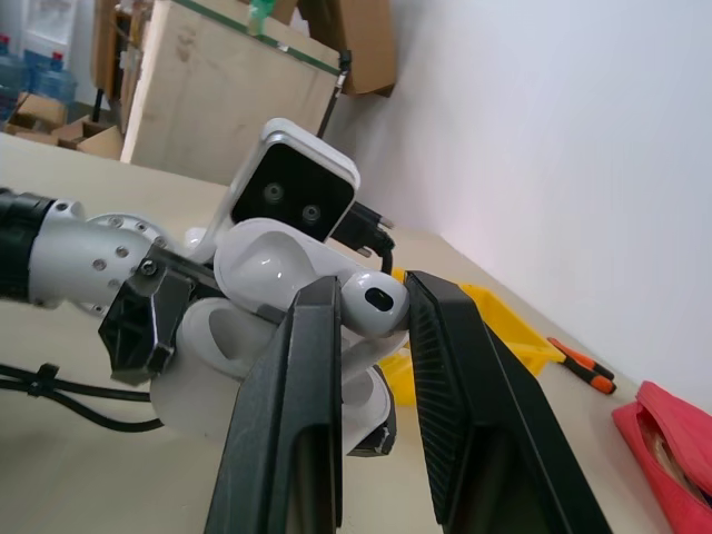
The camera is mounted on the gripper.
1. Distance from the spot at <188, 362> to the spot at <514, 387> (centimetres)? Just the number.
7.5
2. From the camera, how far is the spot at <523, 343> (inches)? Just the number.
18.8
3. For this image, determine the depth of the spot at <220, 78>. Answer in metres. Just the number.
0.916
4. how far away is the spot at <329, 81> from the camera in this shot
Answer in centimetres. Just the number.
100.9
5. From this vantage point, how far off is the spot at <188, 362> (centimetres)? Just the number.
10.6
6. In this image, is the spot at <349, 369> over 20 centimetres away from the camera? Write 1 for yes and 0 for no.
0
